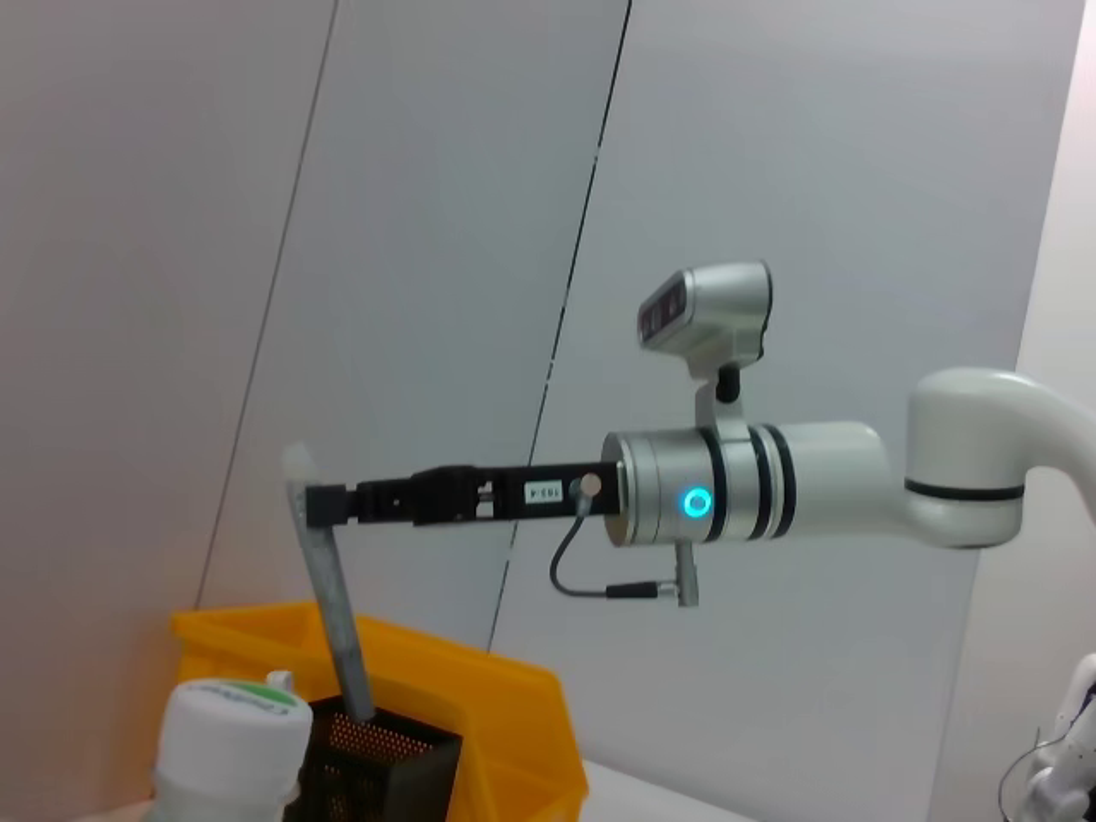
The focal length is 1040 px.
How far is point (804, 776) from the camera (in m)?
0.887
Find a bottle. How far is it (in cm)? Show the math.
Pixel: (233, 737)
Edge pixels: (160, 744), (298, 770)
Apparent size = sqrt((298 - 160)**2 + (770 - 744)**2) = 140 px
Real size ~ 3.0 cm
Depth = focal length * real size / apparent size = 1040 * 3.0 / 140 = 22.3 cm
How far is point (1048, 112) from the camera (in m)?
0.891
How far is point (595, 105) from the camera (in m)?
1.026
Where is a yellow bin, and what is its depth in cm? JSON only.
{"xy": [519, 774], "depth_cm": 64.4}
